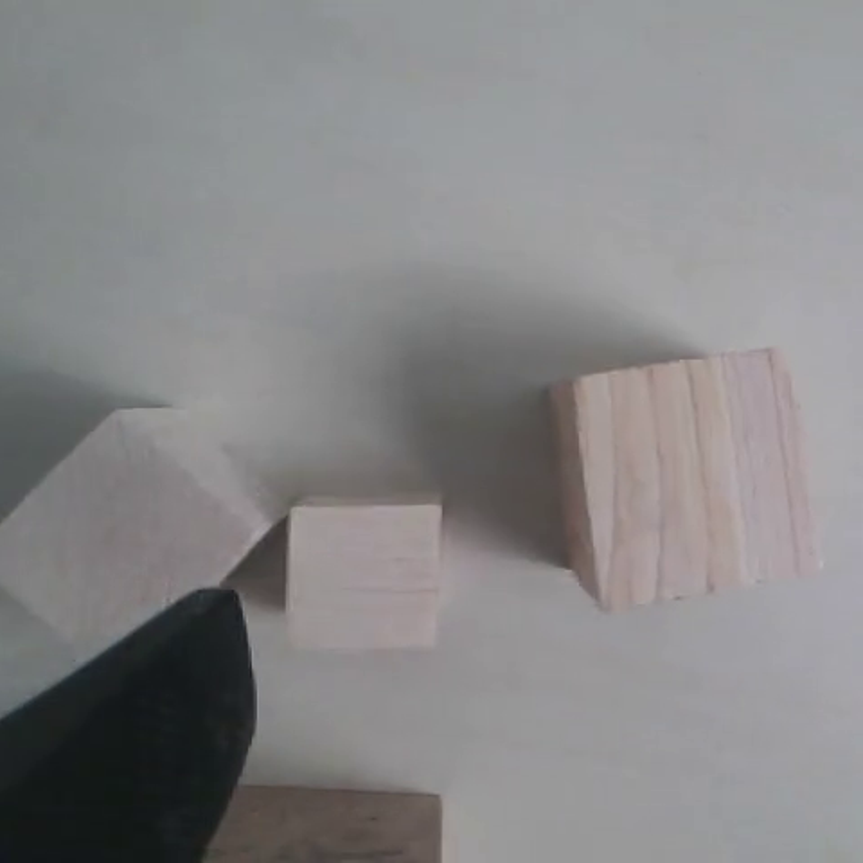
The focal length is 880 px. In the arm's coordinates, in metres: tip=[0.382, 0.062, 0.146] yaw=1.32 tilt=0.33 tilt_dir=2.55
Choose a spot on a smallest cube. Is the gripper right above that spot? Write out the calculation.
Smallest cube: at (362, 556)
Where the gripper would land: (497, 476)
Error right in the image: about -0.039 m
Error up in the image: about -0.016 m
Image right, in the arm's axes = (cos(yaw), sin(yaw)) = (cos(1.32), sin(1.32)) = (0.248, 0.969)
Image up, in the arm's axes = (-sin(yaw), cos(yaw)) = (-0.969, 0.248)
Move = error right * image right + error up * image up = -0.039 * (0.248, 0.969) + (-0.016) * (-0.969, 0.248) = (0.006, -0.042) m
Target = tip + move = (0.382, 0.062) + (0.006, -0.042) = (0.388, 0.020) m
Distance to move = sqrt(0.006^2 + (-0.042)^2) = 0.042 m
Lined up (within 0.02 m)? 0.042 >= 0.02, so no
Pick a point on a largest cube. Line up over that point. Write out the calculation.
Largest cube: at (682, 462)
Where the gripper would land: (497, 476)
Error right in the image: about 0.044 m
Error up in the image: about 0.012 m
Image right, in the arm's axes = (cos(yaw), sin(yaw)) = (cos(1.32), sin(1.32)) = (0.248, 0.969)
Image up, in the arm's axes = (-sin(yaw), cos(yaw)) = (-0.969, 0.248)
Move = error right * image right + error up * image up = 0.044 * (0.248, 0.969) + 0.012 * (-0.969, 0.248) = (-0.001, 0.046) m
Target = tip + move = (0.382, 0.062) + (-0.001, 0.046) = (0.381, 0.108) m
Distance to move = sqrt((-0.001)^2 + 0.046^2) = 0.046 m
Lined up before the move (within 0.02 m)? 0.046 >= 0.02, so no
